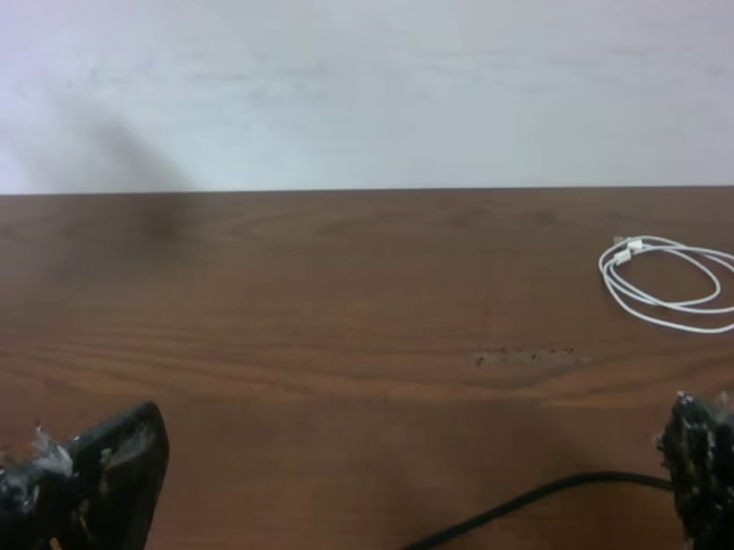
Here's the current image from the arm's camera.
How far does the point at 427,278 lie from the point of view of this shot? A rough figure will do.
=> 44 cm
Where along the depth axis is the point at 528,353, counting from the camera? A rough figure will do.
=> 35 cm
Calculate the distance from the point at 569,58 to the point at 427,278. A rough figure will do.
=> 29 cm
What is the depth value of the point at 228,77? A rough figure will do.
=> 58 cm
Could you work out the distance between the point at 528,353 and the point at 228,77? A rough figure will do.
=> 46 cm
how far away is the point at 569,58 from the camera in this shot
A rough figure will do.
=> 51 cm
